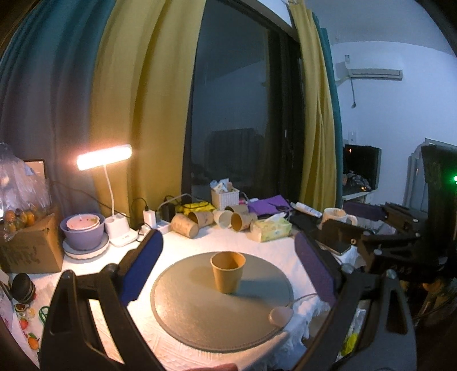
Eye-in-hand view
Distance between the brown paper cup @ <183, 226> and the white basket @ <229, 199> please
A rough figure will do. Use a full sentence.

The estimated distance from the white basket @ <229, 199> to the brown paper cup @ <183, 226> is 24 cm.

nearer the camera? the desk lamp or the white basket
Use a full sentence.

Between the desk lamp and the white basket, the lens is nearest to the desk lamp.

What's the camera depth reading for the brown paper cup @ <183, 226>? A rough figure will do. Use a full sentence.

The distance from the camera to the brown paper cup @ <183, 226> is 56 cm.

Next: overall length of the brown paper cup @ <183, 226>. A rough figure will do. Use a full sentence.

The maximum extent of the brown paper cup @ <183, 226> is roughly 10 cm.

